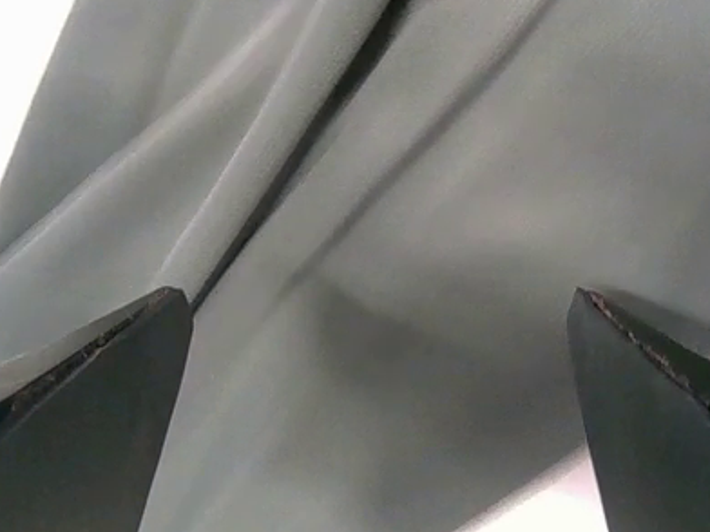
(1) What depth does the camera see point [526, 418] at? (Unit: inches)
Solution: 6.6 in.
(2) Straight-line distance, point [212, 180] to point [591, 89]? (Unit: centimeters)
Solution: 10.2 cm.
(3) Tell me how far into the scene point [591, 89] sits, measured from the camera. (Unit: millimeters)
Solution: 146 mm.
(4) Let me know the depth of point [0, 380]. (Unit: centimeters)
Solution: 9.8 cm.
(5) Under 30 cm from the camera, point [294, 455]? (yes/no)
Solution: Yes.
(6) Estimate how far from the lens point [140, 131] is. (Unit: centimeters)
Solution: 20.6 cm.
